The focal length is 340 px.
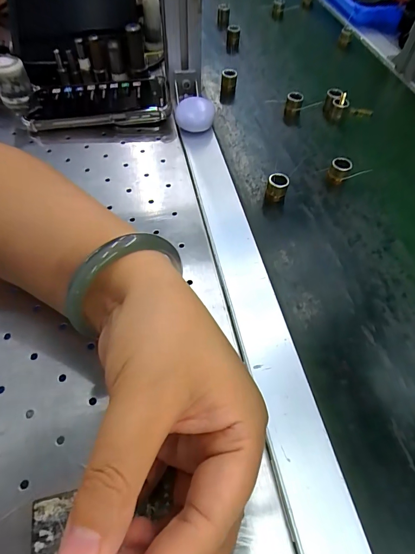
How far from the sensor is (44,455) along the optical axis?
206 mm

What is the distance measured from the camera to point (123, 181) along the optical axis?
33.1cm

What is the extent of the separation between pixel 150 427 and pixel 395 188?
350 millimetres

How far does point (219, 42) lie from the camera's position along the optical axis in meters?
0.453

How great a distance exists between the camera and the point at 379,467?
20.7 centimetres

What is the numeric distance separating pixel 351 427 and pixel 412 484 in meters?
0.042

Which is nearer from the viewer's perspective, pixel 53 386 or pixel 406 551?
pixel 406 551

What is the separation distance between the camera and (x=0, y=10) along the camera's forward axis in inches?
18.54

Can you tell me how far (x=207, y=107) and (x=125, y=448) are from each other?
33.4 cm

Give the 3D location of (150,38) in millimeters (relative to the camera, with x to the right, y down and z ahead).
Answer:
(-68, -285, 409)

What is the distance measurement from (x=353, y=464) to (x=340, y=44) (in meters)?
0.528

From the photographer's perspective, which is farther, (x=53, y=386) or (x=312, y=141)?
(x=312, y=141)

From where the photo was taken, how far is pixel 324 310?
269 millimetres

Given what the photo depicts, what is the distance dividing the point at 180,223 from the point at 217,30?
30.2 centimetres

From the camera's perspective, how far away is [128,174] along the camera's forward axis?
0.335m

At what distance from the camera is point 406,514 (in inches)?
7.62

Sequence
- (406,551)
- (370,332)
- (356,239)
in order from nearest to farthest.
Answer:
1. (406,551)
2. (370,332)
3. (356,239)

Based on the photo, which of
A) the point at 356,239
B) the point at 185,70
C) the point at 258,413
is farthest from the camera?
the point at 185,70

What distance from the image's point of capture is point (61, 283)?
0.190 meters

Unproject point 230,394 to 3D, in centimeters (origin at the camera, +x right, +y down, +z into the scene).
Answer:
(0.9, 4.8, 13.8)

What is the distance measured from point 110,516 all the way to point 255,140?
353 mm

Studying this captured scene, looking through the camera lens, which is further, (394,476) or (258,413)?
(394,476)

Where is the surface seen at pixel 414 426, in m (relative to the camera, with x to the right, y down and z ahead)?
(0.135, 0.098, 0.223)
